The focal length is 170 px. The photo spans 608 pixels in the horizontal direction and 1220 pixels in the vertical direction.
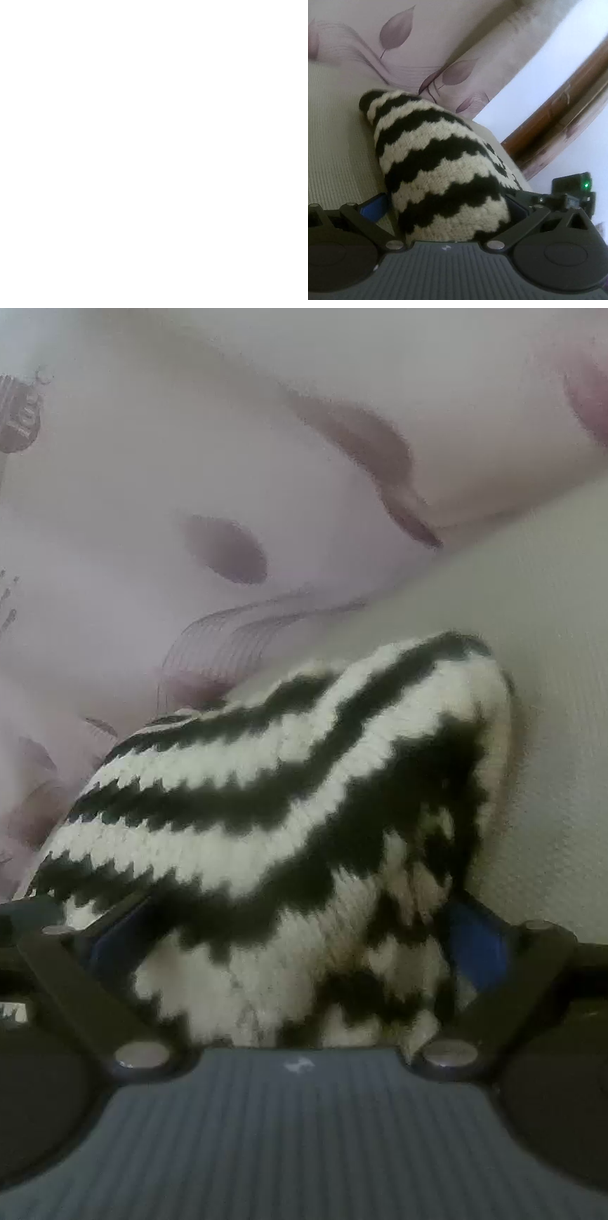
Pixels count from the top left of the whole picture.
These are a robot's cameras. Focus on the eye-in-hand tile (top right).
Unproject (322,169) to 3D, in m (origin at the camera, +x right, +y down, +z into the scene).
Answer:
(-0.108, 0.015, 0.106)

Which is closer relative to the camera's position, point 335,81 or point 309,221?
point 309,221

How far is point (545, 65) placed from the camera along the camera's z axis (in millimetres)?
529

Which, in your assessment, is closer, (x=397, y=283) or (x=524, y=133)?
(x=397, y=283)

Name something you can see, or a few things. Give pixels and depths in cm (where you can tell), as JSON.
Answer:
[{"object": "black-and-cream striped knitted garment", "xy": [434, 159]}, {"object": "pale ribbed bedcover", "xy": [309, 129], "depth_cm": 11.3}, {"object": "green light", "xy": [586, 185]}, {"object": "curtain", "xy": [401, 46], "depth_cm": 26.4}]

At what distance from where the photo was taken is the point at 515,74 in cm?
47.1

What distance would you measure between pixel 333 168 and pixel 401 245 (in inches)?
4.00

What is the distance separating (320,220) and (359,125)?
137 millimetres

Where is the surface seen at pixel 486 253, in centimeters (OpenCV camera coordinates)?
(1.1, 3.8, 5.5)

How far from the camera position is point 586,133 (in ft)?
4.088

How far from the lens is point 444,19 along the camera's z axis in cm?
25.3

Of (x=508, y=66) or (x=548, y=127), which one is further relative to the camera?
(x=548, y=127)

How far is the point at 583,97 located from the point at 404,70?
1.275 meters

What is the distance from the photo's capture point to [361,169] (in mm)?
139

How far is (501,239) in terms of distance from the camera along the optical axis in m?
0.064

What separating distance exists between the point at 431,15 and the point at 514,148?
100.0cm

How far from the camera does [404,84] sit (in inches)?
13.34

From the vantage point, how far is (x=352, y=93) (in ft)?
0.652
